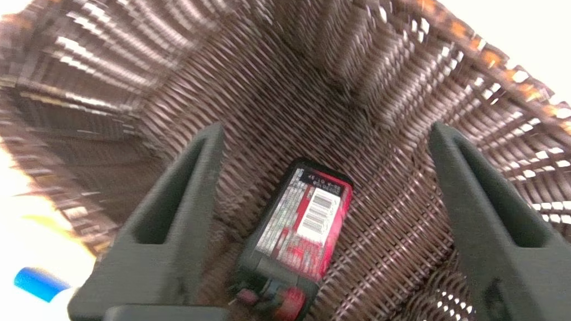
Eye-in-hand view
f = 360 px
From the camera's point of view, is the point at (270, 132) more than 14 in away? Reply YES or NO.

NO

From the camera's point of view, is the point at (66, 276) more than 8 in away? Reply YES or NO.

YES

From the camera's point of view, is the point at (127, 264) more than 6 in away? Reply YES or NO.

NO

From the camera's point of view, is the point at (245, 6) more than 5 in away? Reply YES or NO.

YES

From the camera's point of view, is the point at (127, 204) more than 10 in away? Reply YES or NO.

NO

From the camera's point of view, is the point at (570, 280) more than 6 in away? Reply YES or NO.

NO

